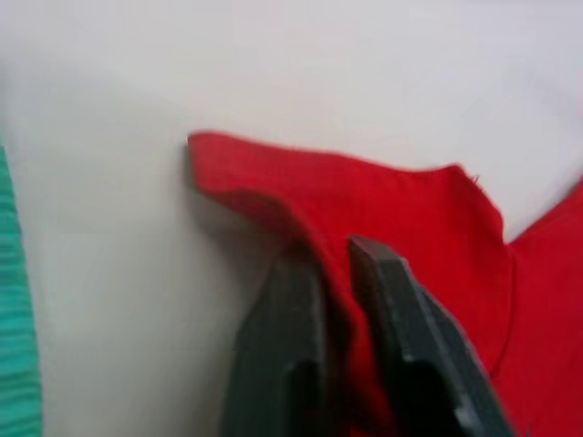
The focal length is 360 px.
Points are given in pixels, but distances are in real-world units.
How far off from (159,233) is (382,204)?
7.2 centimetres

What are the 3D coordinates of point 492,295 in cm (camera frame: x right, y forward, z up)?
(7.3, 13.0, -2.8)

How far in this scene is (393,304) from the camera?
63mm

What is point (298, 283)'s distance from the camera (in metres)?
0.066

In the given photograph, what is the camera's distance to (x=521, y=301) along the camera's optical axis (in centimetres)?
13.4

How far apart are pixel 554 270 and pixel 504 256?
0.032m

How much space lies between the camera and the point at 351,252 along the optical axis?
8.2cm

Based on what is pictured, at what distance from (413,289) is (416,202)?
0.234 feet

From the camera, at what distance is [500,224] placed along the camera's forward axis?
0.139 m

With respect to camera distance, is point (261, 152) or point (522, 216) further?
point (522, 216)

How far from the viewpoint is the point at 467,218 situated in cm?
13.5

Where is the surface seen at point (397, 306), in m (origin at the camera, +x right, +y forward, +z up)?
(0.019, 0.063, -0.015)

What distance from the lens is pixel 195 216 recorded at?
0.102 m

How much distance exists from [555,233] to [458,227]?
0.060 metres

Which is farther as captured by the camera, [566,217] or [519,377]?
[566,217]

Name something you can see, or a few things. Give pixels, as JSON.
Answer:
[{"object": "red cloth", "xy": [333, 249]}]

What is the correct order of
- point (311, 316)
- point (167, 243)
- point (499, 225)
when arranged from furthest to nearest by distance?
point (499, 225) > point (167, 243) > point (311, 316)

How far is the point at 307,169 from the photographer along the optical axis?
0.378ft
